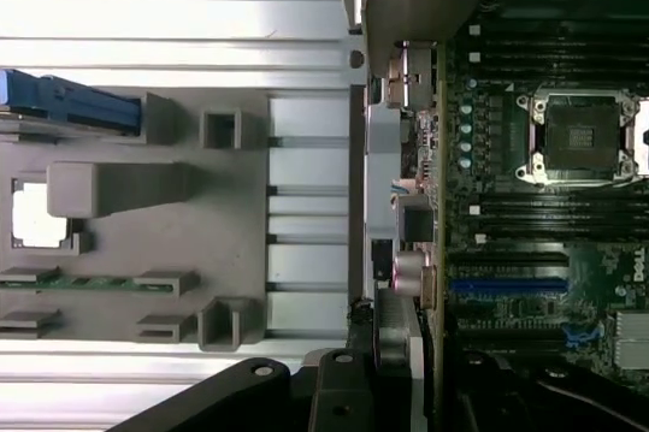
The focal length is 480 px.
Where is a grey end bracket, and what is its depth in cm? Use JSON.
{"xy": [84, 189], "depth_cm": 24.2}
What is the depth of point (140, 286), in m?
0.36
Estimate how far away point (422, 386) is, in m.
0.11
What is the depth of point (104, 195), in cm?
25.0
